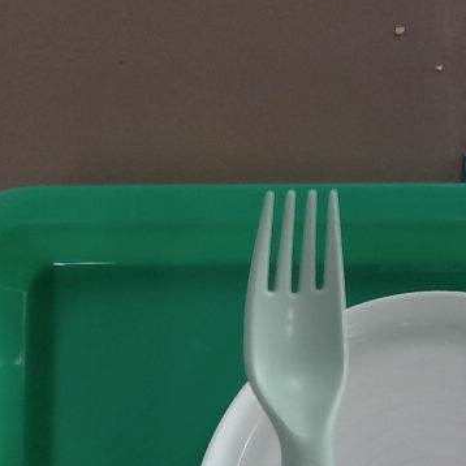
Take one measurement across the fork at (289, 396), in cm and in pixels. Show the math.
Physical size ≈ 2.0 cm
Opposite edges: (257, 397), (340, 396)
Apparent size = sqrt((340 - 257)^2 + (397 - 396)^2) = 83 px
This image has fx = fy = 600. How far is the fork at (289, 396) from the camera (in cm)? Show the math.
Depth = focal length * physical size / apparent size = 600 * 2.0 / 83 = 14.5 cm
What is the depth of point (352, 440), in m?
0.240
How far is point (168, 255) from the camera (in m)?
0.248
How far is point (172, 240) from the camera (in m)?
0.237
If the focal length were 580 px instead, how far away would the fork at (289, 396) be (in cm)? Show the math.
Depth = focal length * physical size / apparent size = 580 * 2.0 / 83 = 14.0 cm
